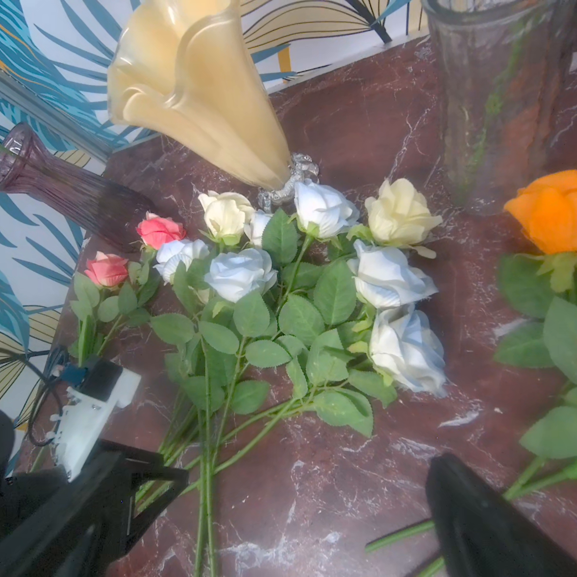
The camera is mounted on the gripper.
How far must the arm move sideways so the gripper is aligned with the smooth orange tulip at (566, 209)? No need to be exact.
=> right 211 millimetres
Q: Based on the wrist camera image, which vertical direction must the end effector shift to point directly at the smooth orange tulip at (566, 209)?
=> up
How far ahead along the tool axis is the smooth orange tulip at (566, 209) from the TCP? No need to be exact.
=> approx. 173 millimetres
